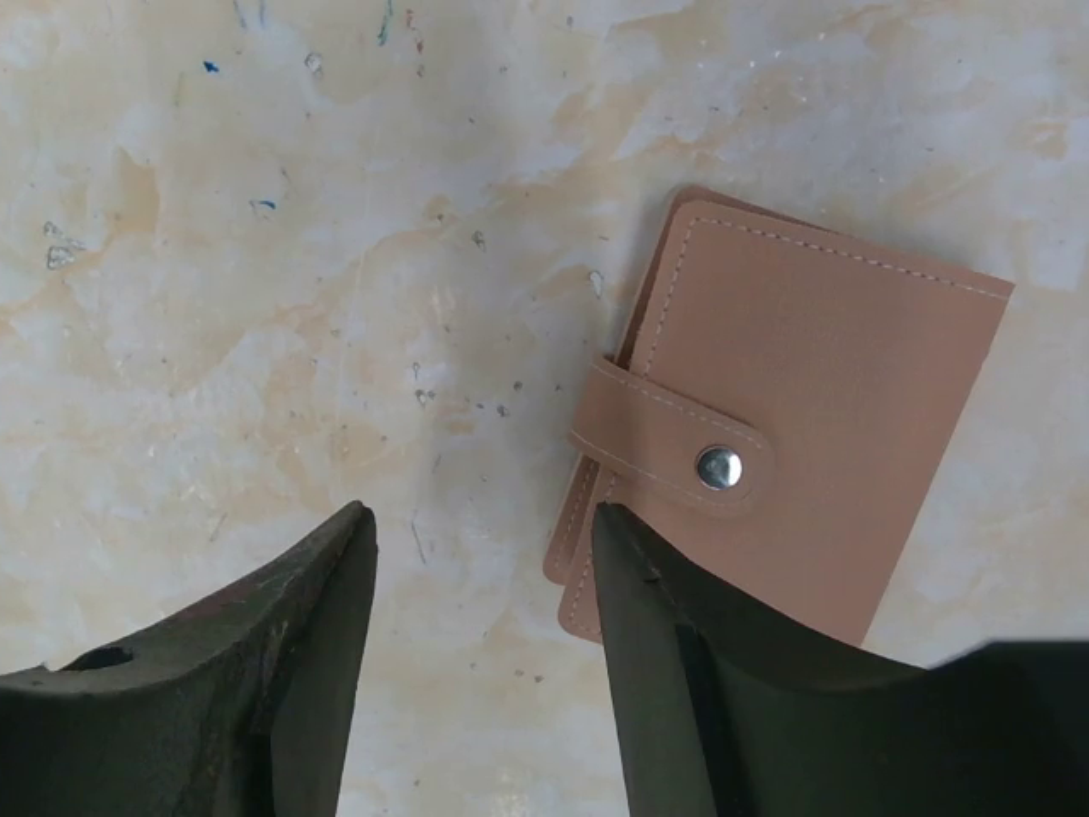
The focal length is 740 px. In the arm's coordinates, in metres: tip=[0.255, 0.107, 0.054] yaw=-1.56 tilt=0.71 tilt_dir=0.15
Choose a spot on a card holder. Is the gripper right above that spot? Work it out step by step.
Card holder: at (805, 411)
Spot straight below the gripper: (508, 466)
Error right in the image: about 0.067 m
Error up in the image: about 0.019 m
Image right, in the arm's axes = (cos(yaw), sin(yaw)) = (cos(-1.56), sin(-1.56)) = (0.011, -1.000)
Image up, in the arm's axes = (-sin(yaw), cos(yaw)) = (1.000, 0.011)
Move = error right * image right + error up * image up = 0.067 * (0.011, -1.000) + 0.019 * (1.000, 0.011) = (0.020, -0.067) m
New position = tip + move = (0.255, 0.107) + (0.020, -0.067) = (0.275, 0.040) m
Length of the move = sqrt(0.020^2 + (-0.067)^2) = 0.070 m
Lined up (within 0.02 m)? 0.070 >= 0.02, so no
